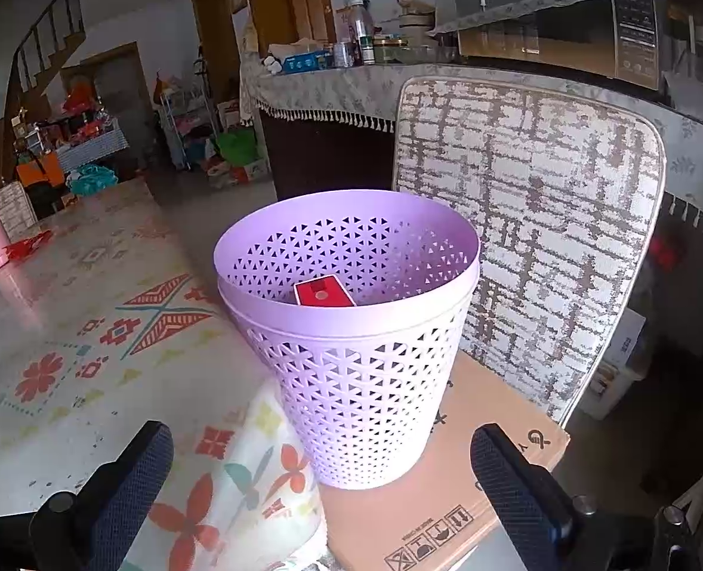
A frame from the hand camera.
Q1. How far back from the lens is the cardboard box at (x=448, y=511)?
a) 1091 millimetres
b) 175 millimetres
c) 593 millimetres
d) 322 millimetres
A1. d

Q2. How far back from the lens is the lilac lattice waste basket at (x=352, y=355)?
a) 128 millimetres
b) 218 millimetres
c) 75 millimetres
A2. b

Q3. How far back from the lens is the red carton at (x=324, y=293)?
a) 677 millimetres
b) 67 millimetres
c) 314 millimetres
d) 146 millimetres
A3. c

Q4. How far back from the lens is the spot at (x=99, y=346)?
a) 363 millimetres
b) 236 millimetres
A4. b

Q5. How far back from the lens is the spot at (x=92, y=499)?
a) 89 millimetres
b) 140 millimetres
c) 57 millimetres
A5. c

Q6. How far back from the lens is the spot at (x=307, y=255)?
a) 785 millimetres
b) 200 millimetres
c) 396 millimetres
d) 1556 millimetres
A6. c

